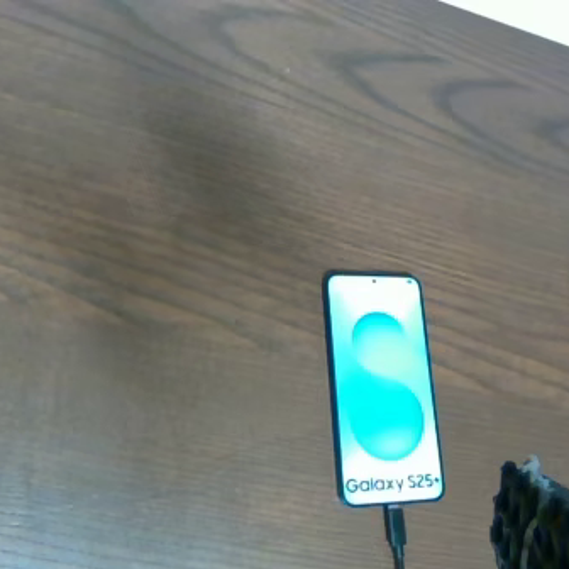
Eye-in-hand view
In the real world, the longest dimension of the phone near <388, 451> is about 15.8 centimeters.
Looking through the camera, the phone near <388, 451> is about 36.8 centimeters away.
